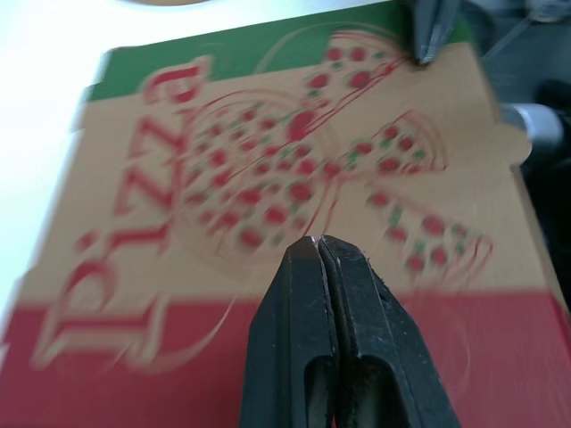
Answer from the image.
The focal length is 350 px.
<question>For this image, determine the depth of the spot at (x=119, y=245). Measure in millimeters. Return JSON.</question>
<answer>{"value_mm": 164}</answer>
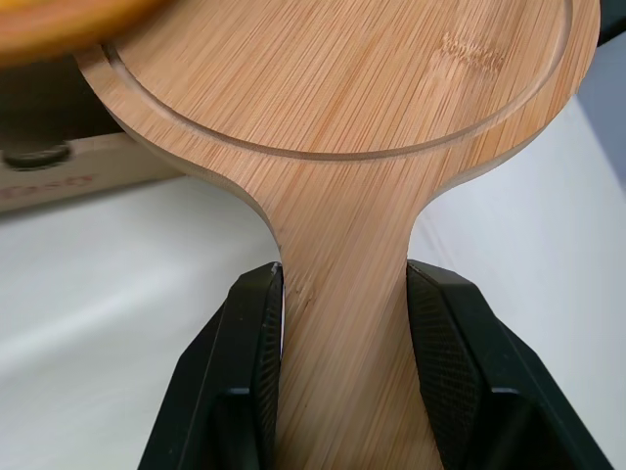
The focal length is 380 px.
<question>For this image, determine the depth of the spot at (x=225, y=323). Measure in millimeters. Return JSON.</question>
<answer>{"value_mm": 68}</answer>
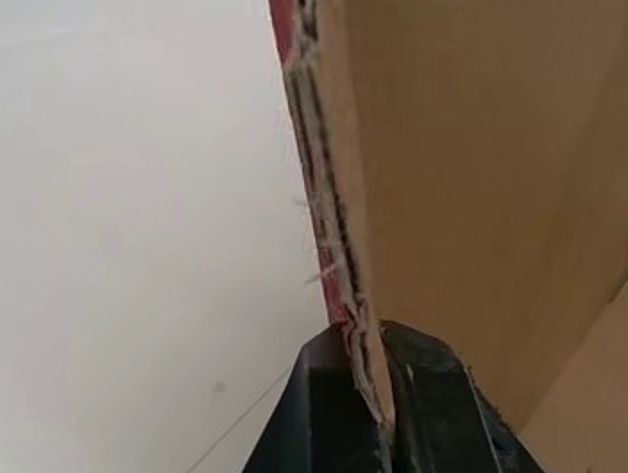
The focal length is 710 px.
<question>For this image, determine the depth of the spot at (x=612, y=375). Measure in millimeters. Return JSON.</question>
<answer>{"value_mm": 252}</answer>
